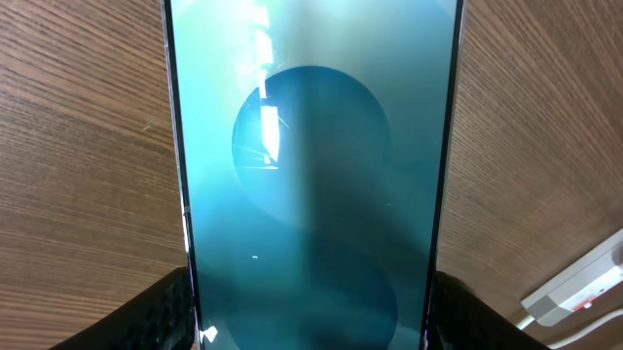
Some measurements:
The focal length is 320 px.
Operator: How far is the fingertip position from the phone at (311, 166) in cm?
Robot: About 3.8 cm.
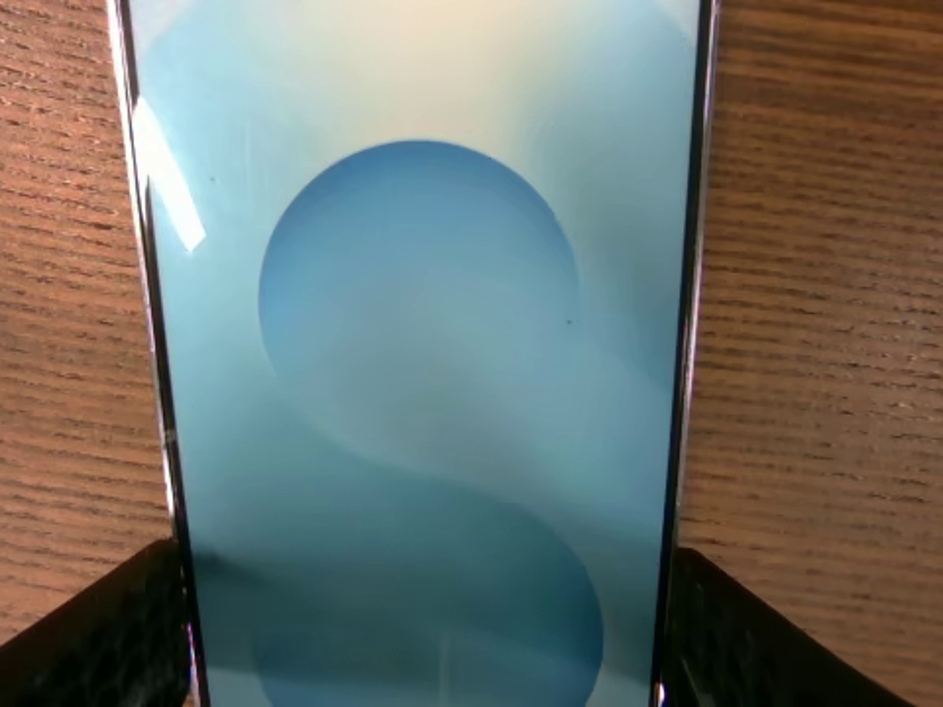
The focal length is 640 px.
Operator: How far is the fingertip position from the phone at (419, 354) in cm?
Robot: About 3.7 cm.
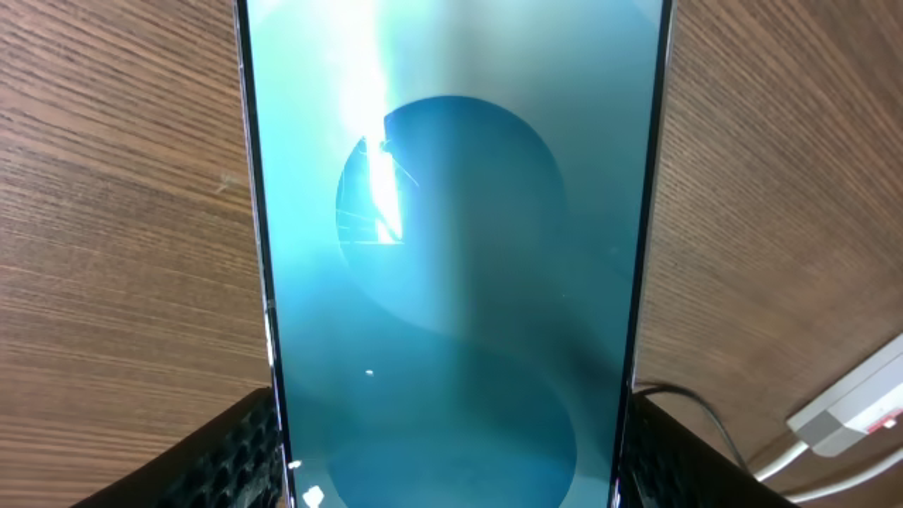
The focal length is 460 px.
Operator: How far is the fingertip position from the phone at (452, 254) in cm?
Robot: About 3.6 cm.
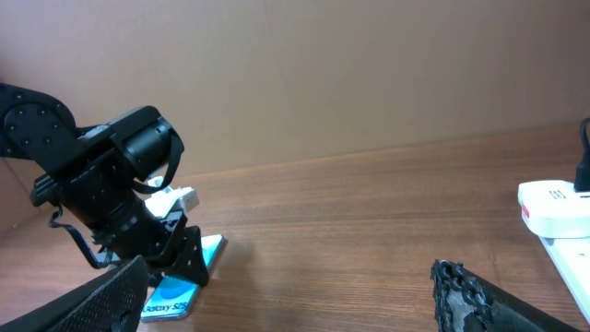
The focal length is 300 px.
Operator: How far is the fingertip position from the socket at (558, 207) in cm?
Robot: About 29.2 cm.
